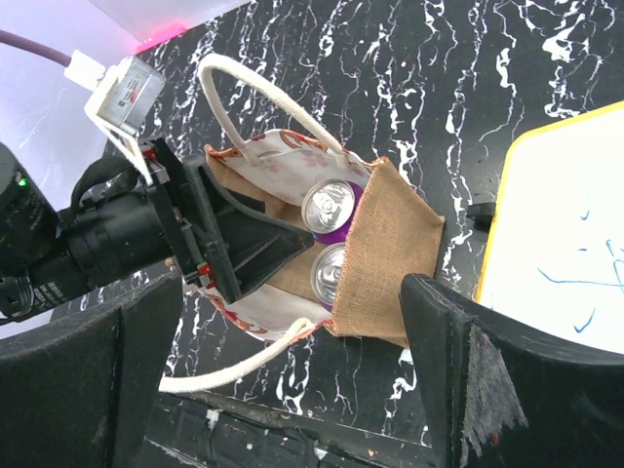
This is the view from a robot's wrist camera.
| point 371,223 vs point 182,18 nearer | point 371,223 |
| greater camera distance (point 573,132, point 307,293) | point 307,293 |
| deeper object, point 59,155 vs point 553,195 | point 59,155 |
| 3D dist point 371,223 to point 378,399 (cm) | 19.2 |
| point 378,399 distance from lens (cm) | 38.2 |
